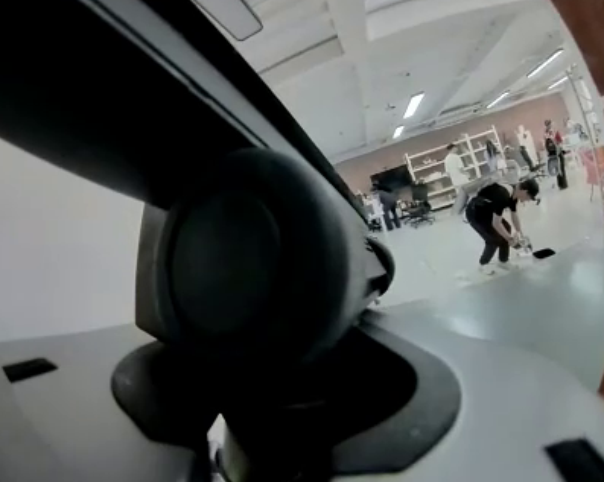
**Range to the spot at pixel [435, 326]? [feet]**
5.1

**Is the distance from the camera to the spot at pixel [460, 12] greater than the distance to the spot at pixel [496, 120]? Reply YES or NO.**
NO

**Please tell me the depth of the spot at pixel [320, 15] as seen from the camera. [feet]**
4.3

